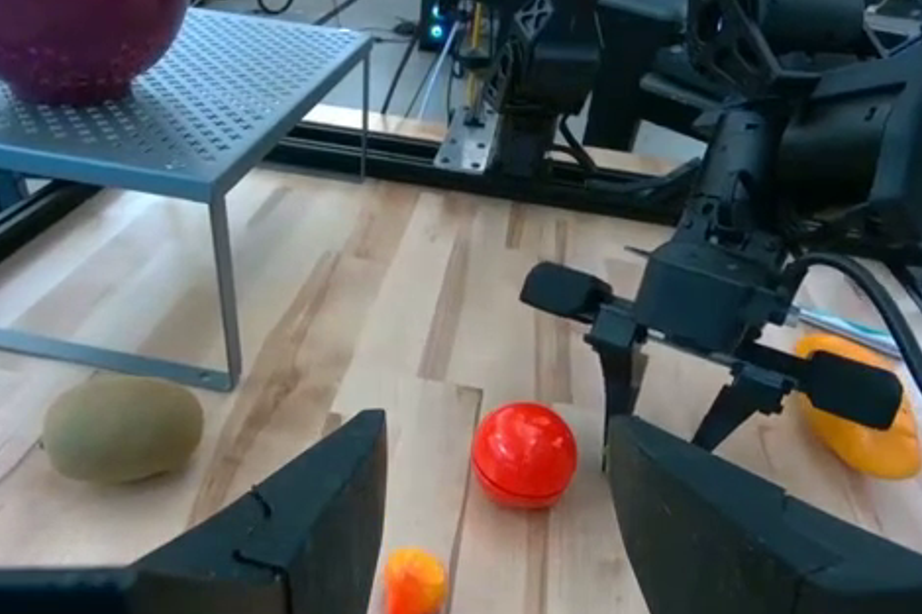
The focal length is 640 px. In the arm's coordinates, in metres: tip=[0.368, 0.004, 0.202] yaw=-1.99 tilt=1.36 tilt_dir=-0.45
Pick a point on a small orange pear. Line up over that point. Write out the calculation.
Small orange pear: pixel (412, 585)
Where the gripper would land: below the image
Offset right in the image ≈ -0.003 m
Offset up in the image ≈ 0.086 m
Image right, in the arm's axes = (cos(yaw), sin(yaw)) = (cos(-1.99), sin(-1.99)) = (-0.407, -0.913)
Image up, in the arm's axes = (-sin(yaw), cos(yaw)) = (0.913, -0.407)
Move = offset right × image right + offset up × image up = -0.003 × (-0.407, -0.913) + 0.086 × (0.913, -0.407) = (0.080, -0.032) m
Goal = tip + move = (0.368, 0.004) + (0.080, -0.032) = (0.448, -0.028) m
Distance to move = √(0.080² + (-0.032)²) = 0.086 m
Already lined up (within 0.02 m)? 0.086 ≥ 0.02, so no
